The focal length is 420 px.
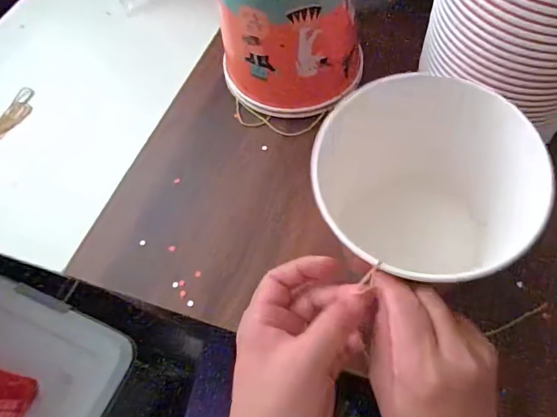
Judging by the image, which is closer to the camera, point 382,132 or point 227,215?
point 382,132

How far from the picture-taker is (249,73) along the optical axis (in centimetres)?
43.8

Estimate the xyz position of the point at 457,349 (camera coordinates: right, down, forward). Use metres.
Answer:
(0.099, 0.077, 0.223)

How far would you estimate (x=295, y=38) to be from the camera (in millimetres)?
388

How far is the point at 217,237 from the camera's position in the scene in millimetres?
423

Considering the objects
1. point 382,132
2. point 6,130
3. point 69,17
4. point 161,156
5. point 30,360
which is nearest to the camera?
point 382,132

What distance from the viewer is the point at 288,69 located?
415mm

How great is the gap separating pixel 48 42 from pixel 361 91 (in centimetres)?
49.7

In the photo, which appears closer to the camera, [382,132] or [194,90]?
[382,132]

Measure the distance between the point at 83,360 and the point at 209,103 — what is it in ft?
1.76

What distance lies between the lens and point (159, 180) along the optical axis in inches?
17.60

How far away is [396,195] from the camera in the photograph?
341 millimetres

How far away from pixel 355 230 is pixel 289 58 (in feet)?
0.60

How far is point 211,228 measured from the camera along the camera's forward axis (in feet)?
1.40

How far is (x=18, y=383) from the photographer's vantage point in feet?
2.49

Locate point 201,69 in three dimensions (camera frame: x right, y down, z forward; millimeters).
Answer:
(-90, -168, 516)

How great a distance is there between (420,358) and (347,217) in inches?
5.80

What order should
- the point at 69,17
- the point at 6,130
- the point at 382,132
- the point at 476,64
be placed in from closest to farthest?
1. the point at 382,132
2. the point at 476,64
3. the point at 6,130
4. the point at 69,17

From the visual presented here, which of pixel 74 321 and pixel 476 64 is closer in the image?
pixel 476 64

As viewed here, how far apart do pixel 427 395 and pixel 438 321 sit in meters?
0.04

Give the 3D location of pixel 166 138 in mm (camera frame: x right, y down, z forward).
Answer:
(-115, -75, 461)

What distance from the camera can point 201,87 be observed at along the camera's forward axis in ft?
1.63

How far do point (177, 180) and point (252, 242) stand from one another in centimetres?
10.2
